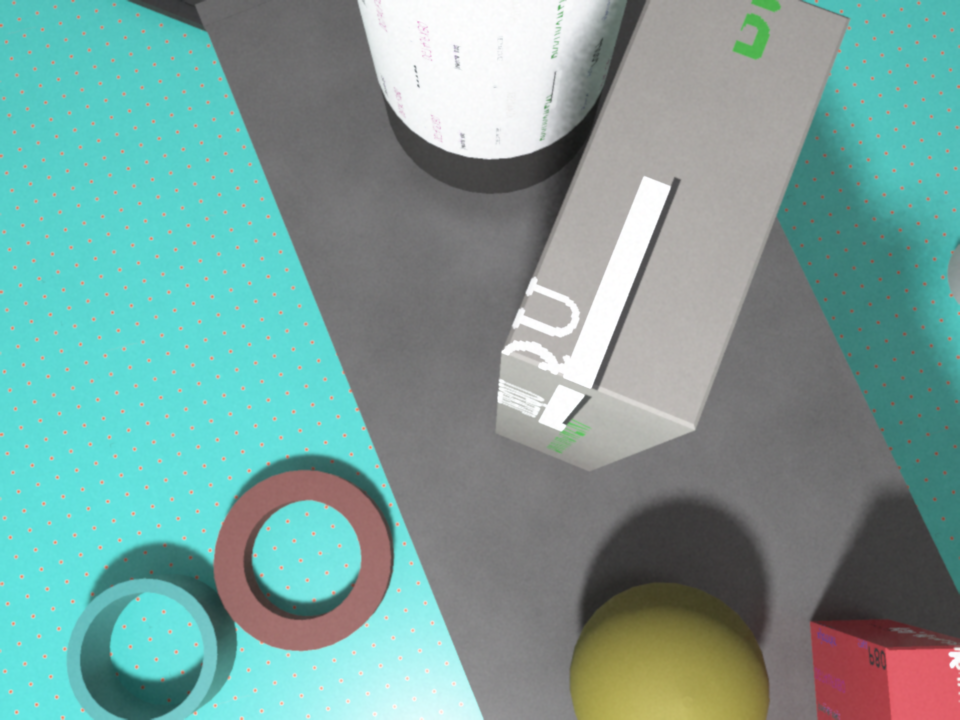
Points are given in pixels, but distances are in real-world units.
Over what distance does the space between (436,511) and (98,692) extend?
349mm

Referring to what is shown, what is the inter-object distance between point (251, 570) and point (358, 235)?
13.08 inches

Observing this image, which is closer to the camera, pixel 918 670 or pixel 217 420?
pixel 918 670

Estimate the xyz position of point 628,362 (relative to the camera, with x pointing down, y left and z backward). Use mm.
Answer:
(0, -28, -183)

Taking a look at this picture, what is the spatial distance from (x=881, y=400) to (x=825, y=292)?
0.271 feet

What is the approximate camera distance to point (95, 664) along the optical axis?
61.4cm

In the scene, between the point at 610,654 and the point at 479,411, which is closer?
the point at 610,654

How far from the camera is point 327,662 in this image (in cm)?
63.8

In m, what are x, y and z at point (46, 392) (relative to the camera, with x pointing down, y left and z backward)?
(0.022, 0.298, -0.667)

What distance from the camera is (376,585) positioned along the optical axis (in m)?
0.622

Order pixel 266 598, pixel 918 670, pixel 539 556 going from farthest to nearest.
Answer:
pixel 266 598
pixel 539 556
pixel 918 670

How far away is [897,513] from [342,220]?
245 mm

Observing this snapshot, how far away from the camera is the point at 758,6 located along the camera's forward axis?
19.4 cm

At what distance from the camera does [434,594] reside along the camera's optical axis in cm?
36.8

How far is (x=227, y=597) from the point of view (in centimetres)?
62.2

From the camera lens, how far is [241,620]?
0.619 metres

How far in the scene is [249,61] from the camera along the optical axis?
1.320 feet
